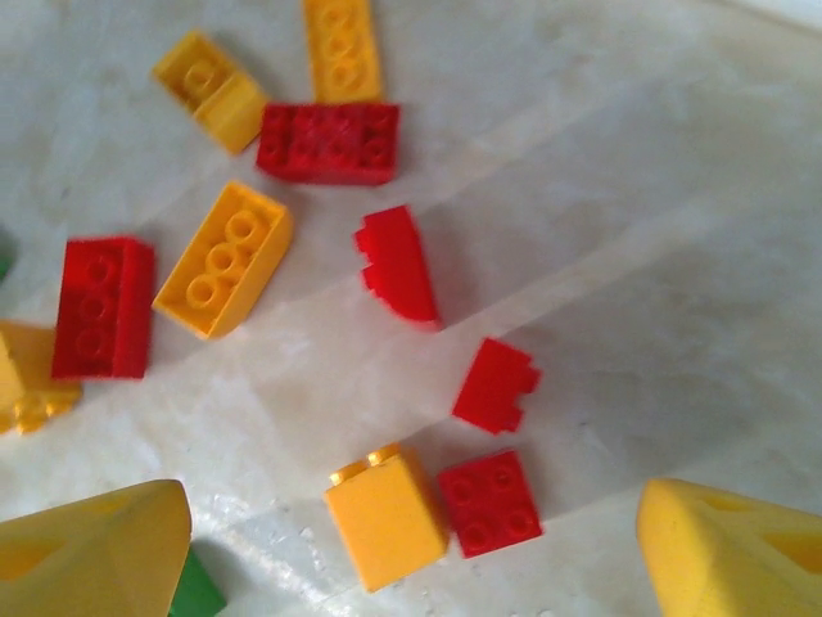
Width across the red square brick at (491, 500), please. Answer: roughly 3.1cm
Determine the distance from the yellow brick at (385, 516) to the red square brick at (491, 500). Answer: ~3.9cm
